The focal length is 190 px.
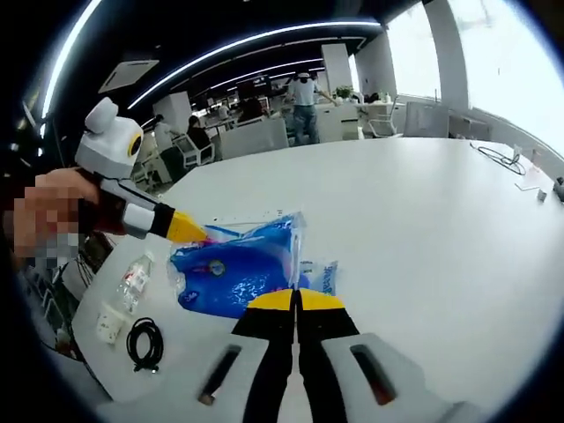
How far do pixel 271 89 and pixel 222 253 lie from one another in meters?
3.365

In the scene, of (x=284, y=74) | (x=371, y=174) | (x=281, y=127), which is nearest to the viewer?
(x=371, y=174)

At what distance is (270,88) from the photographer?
9.133 ft

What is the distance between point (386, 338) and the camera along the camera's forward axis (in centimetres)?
17.7

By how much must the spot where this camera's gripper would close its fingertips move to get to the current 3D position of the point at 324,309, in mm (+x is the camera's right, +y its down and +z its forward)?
(5, -6, -50)

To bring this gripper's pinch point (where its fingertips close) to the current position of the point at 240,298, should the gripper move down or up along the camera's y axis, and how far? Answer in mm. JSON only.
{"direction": "down", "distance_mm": 27}

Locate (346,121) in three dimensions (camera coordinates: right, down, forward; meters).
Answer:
(1.531, -2.320, 4.601)

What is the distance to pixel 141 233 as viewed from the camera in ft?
0.448

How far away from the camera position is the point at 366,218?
393 mm

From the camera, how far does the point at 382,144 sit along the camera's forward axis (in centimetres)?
76.8

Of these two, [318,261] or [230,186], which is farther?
[230,186]

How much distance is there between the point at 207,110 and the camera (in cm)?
306.8

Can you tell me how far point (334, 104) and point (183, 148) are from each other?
8.664 ft

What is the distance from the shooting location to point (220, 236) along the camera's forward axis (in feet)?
0.628

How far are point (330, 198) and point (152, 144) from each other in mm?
5373

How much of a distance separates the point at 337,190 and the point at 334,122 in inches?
104.75

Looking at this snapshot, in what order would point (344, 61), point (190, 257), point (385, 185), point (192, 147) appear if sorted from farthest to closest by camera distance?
point (344, 61) > point (192, 147) > point (385, 185) > point (190, 257)

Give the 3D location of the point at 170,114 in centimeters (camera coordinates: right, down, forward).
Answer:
(-361.6, -274.1, 422.6)

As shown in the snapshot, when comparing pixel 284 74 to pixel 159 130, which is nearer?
pixel 159 130

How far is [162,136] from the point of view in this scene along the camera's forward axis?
9.054ft

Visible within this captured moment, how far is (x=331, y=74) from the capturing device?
14.411 feet

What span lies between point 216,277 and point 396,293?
0.832 feet

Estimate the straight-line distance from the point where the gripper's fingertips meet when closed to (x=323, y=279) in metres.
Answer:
0.159

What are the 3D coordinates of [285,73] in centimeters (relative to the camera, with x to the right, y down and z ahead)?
(-15.6, -401.9, 464.5)

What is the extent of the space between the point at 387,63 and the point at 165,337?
17.021ft

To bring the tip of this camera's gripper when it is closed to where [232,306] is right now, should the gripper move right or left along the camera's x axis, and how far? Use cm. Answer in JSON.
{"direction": "left", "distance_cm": 6.4}

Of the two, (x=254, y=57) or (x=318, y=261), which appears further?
(x=254, y=57)
